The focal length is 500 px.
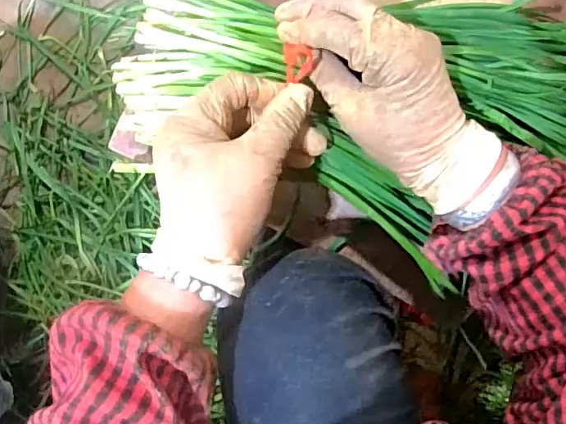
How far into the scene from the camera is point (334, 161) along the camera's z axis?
33.4 cm

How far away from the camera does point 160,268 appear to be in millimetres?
260

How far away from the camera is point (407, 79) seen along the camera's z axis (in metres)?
0.254

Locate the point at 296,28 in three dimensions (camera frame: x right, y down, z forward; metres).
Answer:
(0.011, -0.108, 0.282)

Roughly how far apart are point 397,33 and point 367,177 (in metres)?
0.110

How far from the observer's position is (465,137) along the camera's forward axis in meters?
0.278

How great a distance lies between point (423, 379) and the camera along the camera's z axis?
28.33 inches

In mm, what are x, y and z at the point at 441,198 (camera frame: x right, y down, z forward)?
(92, -11, 284)

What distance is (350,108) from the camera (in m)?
0.280

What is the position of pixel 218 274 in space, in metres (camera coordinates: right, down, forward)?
(-0.034, 0.032, 0.260)

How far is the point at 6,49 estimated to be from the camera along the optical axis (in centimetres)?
66.5

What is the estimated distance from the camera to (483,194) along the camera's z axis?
274mm

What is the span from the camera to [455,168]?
0.276 metres
